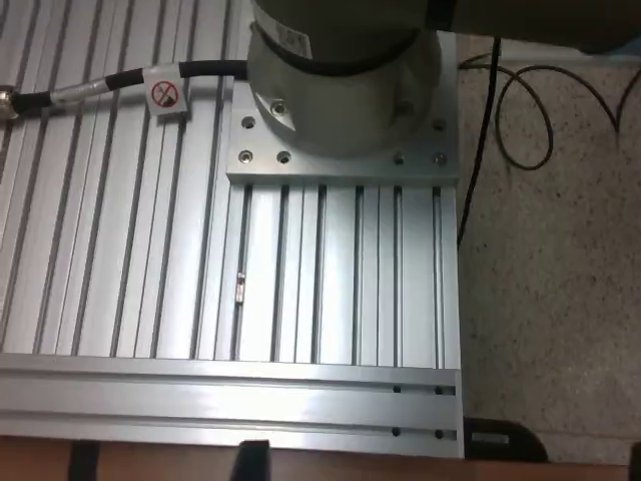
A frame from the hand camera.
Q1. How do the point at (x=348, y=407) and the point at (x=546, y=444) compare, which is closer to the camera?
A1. the point at (x=348, y=407)

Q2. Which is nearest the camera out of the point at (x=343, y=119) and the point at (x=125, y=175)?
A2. the point at (x=343, y=119)

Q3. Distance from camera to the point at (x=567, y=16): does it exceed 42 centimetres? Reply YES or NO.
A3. NO

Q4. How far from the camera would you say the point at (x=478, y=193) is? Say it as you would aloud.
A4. one hundred thirty-four centimetres

